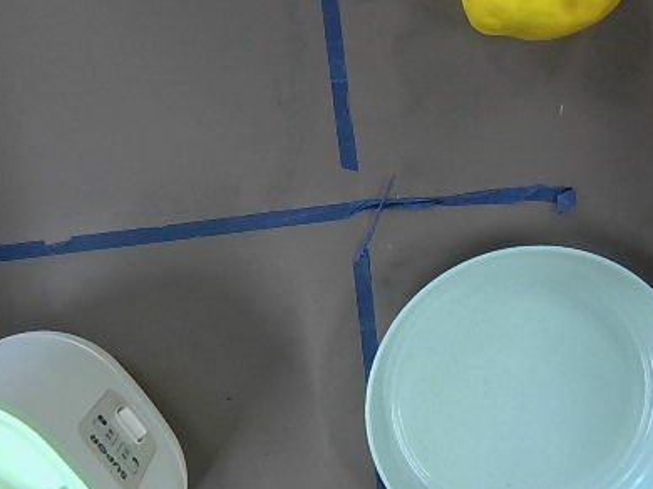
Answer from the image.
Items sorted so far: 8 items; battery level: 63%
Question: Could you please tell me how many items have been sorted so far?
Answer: So far, 8 items have been sorted.

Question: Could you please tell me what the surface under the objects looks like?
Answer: It is a plain, dull grey-brown surface with strips of tape stuck on it.

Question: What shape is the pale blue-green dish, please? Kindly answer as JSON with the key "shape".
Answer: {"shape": "round"}

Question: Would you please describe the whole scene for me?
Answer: The photo looks down on a grey-brown surface marked with strips of blue tape. A pale blue-green dish sits at the lower right, and a white appliance with a grey panel is partly in view at the lower left. Part of a bright yellow object shows at the top right.

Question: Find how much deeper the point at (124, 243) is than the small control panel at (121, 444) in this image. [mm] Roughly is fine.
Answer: about 84 mm

